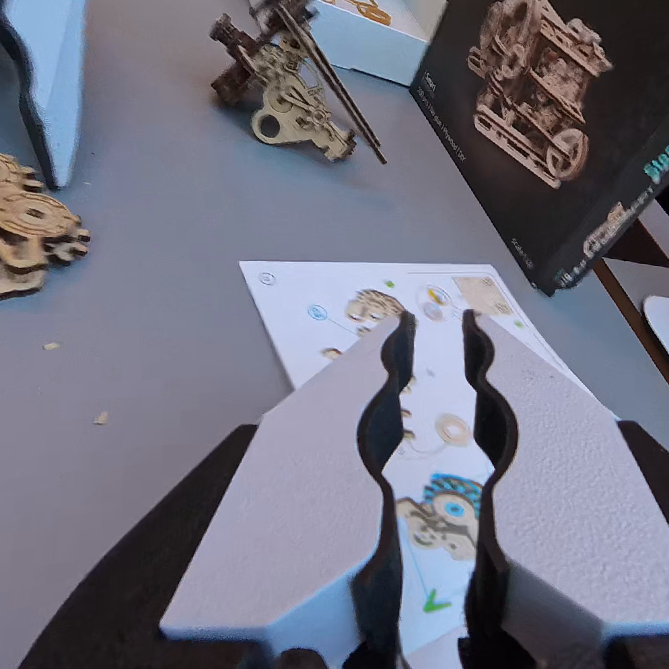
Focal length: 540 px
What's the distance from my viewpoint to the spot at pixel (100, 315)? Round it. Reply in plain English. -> From where the picture was taken, the spot at pixel (100, 315) is about 19 centimetres away.
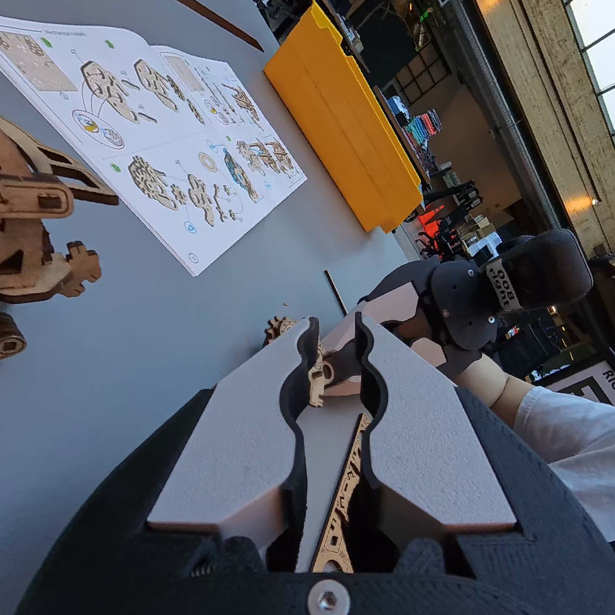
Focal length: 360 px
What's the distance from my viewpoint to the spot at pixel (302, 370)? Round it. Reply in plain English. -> From where the picture was taken, the spot at pixel (302, 370) is about 10 centimetres away.
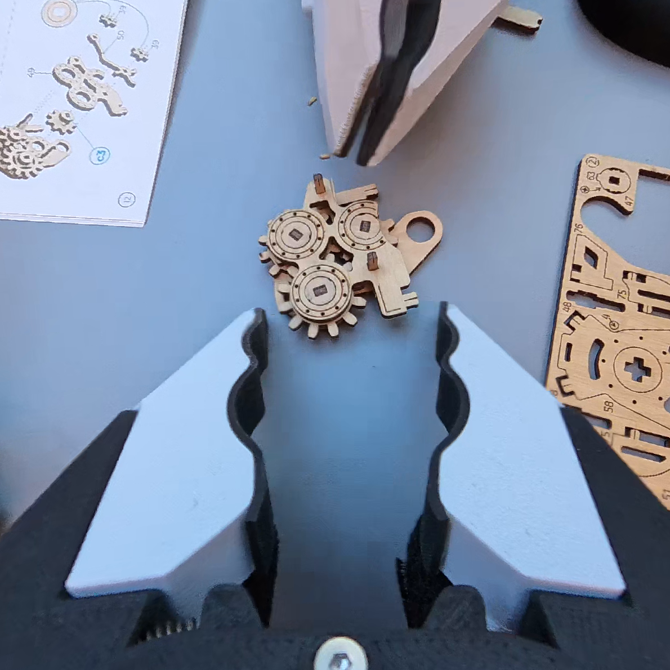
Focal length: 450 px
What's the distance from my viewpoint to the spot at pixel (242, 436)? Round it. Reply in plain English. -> From where the picture was taken, the spot at pixel (242, 436) is about 9 centimetres away.
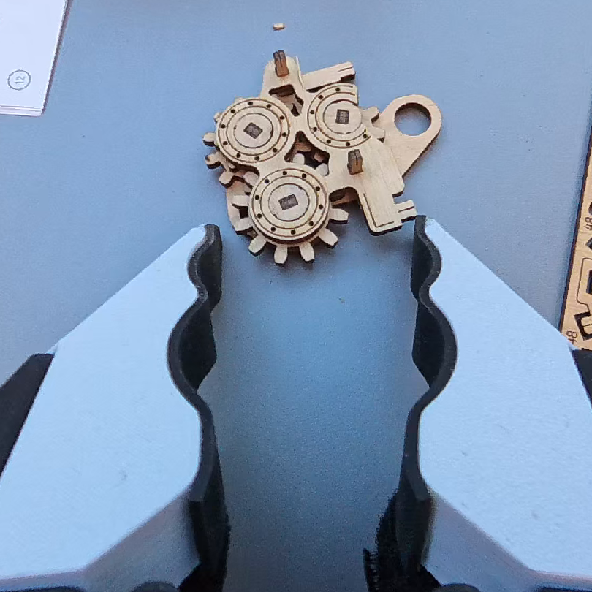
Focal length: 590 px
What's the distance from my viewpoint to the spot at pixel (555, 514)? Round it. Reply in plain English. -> From where the picture was taken, the spot at pixel (555, 514) is about 7 centimetres away.
